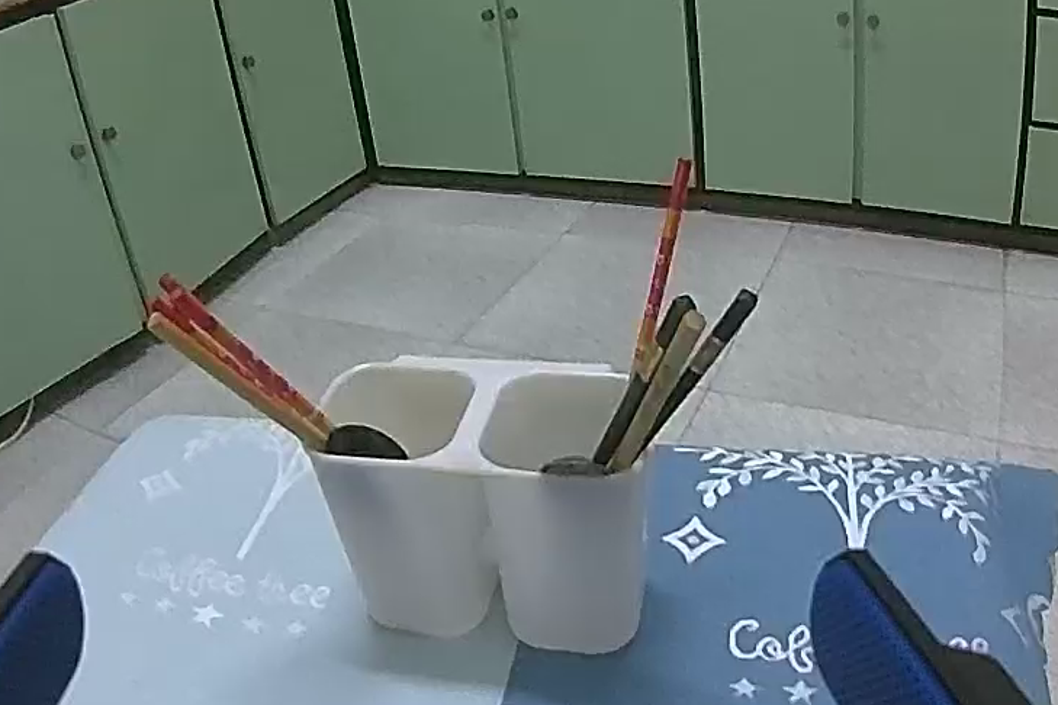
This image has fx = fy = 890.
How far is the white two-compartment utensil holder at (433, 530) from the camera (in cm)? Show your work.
Real size ~ 14.1 cm
Edges: (324, 497), (643, 510)
Size in the image = sqrt((643 - 324)**2 + (510 - 497)**2) = 319 px
Depth = focal length * real size / size in the image = 890 * 14.1 / 319 = 39.3 cm
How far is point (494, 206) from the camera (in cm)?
221.6
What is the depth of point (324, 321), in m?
1.84
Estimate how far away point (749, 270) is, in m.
1.74
